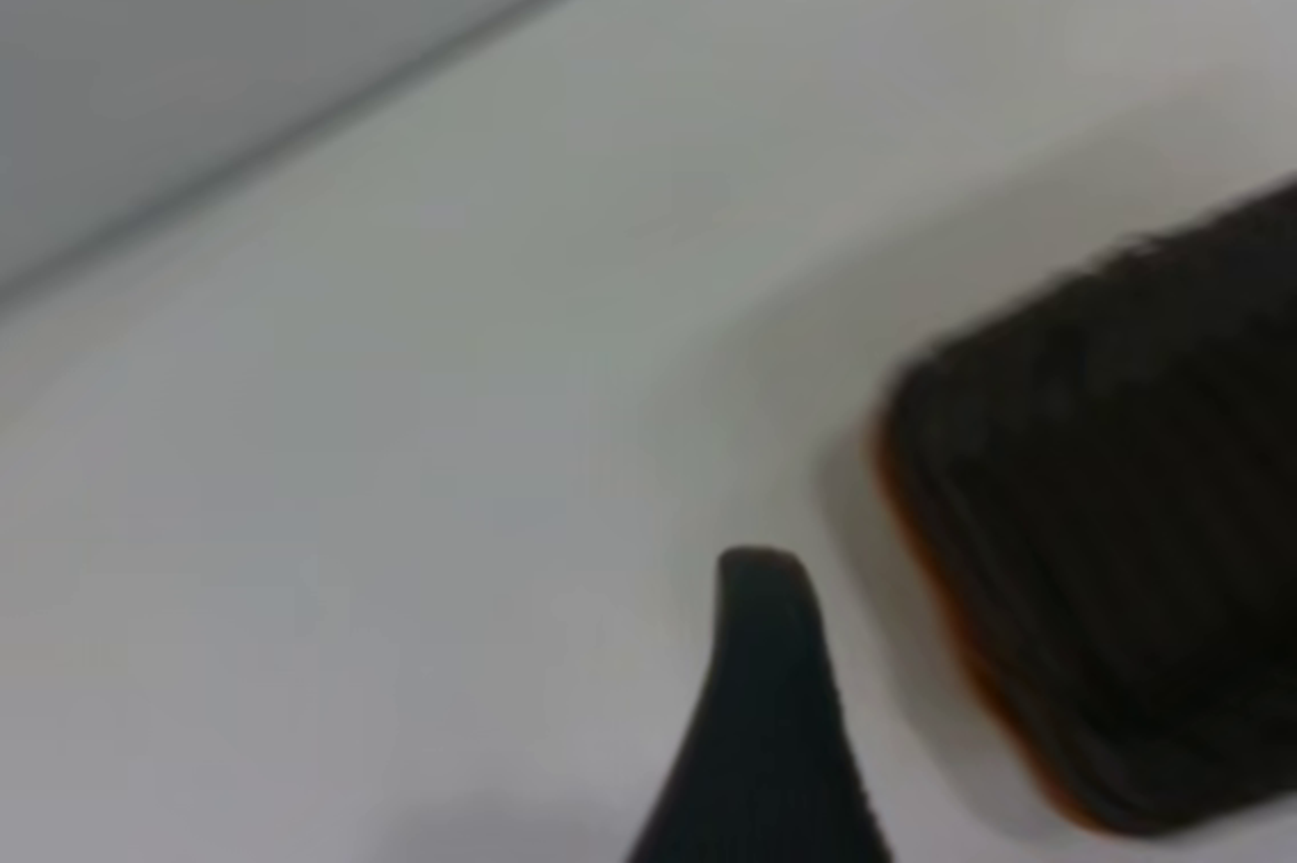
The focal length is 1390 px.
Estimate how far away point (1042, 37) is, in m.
0.73
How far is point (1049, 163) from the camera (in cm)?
70.9
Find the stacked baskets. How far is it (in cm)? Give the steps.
Location: (1115, 542)
Opposite edges: (1088, 268), (1088, 813)
Span in the image = 813 - 268 = 545 px
Real span ~ 21.3 cm
Distance = focal length * real span / span in the image = 1390 * 21.3 / 545 = 54.3 cm
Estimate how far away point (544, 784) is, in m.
0.62
